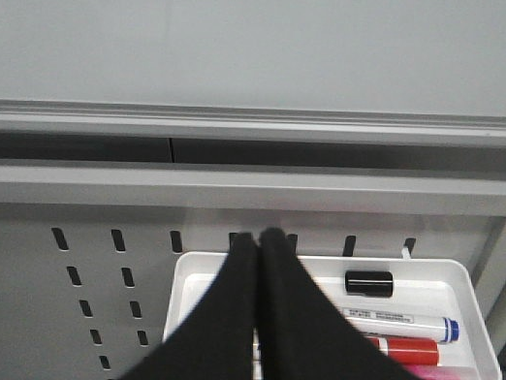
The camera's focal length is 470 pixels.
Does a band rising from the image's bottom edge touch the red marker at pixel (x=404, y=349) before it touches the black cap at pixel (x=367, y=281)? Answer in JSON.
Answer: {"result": "yes"}
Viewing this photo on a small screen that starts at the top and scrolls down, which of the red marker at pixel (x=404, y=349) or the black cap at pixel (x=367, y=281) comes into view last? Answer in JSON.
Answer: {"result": "the red marker"}
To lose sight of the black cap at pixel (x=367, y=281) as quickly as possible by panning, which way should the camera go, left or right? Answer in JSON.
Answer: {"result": "left"}
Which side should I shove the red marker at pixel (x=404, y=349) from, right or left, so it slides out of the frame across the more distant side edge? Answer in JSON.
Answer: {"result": "right"}
